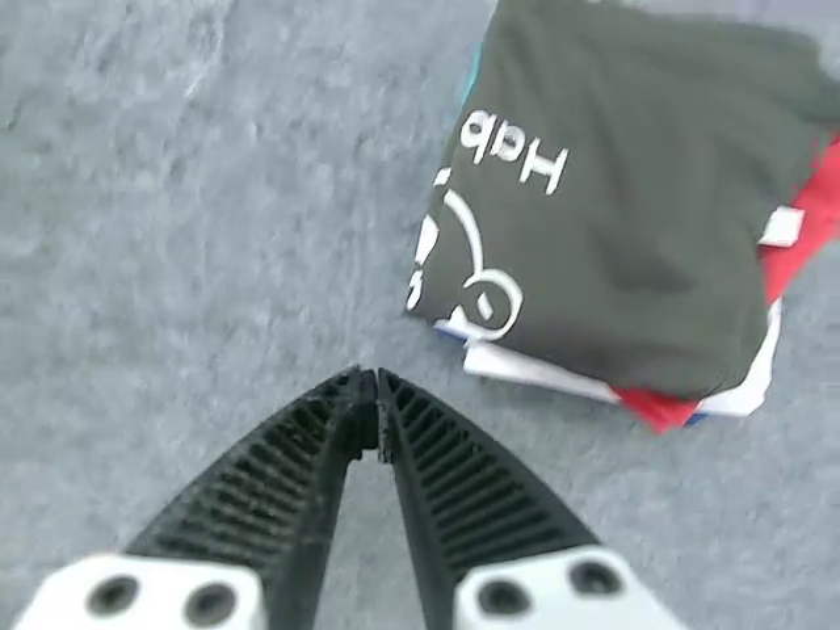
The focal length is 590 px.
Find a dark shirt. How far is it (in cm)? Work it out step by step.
Pixel: (656, 172)
Endpoints: (447, 147), (811, 255)
Size in pixels = √((811 − 447)² + (255 − 147)²) = 380 px
Real size ≈ 16.6 cm
Distance from the camera = focal length × real size / size in pixels = 590 × 16.6 / 380 = 25.8 cm
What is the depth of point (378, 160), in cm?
29.8
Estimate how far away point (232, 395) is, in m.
0.28
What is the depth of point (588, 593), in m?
0.07
